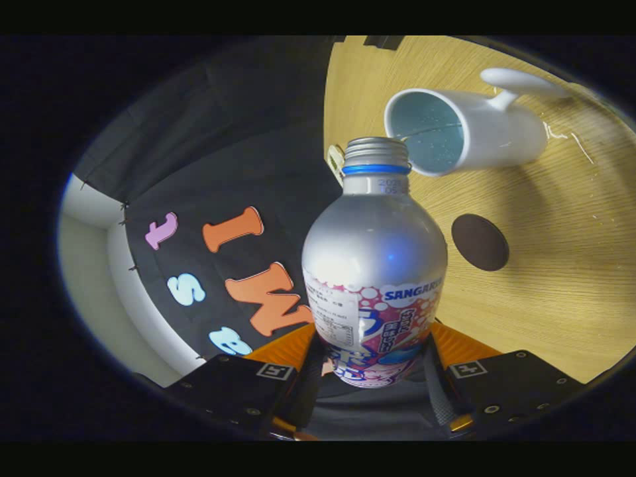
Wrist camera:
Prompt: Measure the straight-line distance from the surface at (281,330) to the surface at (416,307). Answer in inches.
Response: About 31.8in.

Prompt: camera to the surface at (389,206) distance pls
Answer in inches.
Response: I'd estimate 3.1in.

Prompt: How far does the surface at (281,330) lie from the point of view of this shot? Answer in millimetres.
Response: Roughly 769mm from the viewpoint.

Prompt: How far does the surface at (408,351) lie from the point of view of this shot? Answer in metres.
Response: It's about 0.090m away.

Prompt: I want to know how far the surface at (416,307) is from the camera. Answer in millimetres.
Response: 76mm from the camera.

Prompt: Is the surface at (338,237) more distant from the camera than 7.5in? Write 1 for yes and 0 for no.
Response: 0

